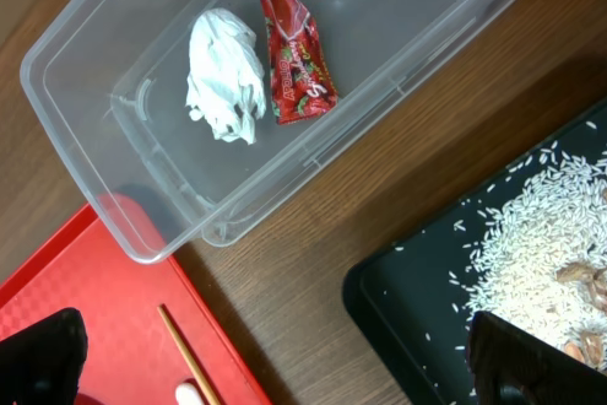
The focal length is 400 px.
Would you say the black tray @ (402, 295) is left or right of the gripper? For alignment with the black tray @ (402, 295), the direction of travel is right.
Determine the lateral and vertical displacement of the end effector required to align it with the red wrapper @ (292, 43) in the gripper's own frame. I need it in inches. The sideways and vertical offset from the gripper's axis to the red wrapper @ (292, 43) is 0.4 inches to the right and 1.6 inches up.
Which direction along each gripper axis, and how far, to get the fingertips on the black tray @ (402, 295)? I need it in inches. In the end effector's own frame, reaching the black tray @ (402, 295) takes a move of 3.8 inches to the right, 5.3 inches down and 6.7 inches forward.
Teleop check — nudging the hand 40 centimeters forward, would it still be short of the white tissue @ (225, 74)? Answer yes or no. No
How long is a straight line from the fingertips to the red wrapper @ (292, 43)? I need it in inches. Distance from the claw tips to the red wrapper @ (292, 43) is estimated at 10.4 inches.
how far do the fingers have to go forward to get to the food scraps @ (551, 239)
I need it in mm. Only counting the approach direction, the food scraps @ (551, 239) is forward of the fingertip plane by 163 millimeters.
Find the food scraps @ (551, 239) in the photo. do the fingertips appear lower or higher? The fingertips are lower in the photo.
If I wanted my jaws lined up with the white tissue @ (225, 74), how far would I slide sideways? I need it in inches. In the left-right direction, the white tissue @ (225, 74) is displaced from the claw by 1.7 inches to the left.
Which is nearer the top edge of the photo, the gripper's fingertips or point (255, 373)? The gripper's fingertips are nearer the top of the photo than point (255, 373).
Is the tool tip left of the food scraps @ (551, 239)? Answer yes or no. Yes
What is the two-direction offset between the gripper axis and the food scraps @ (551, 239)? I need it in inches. The sideways and vertical offset from the gripper's axis to the food scraps @ (551, 239) is 7.5 inches to the right and 3.1 inches down.
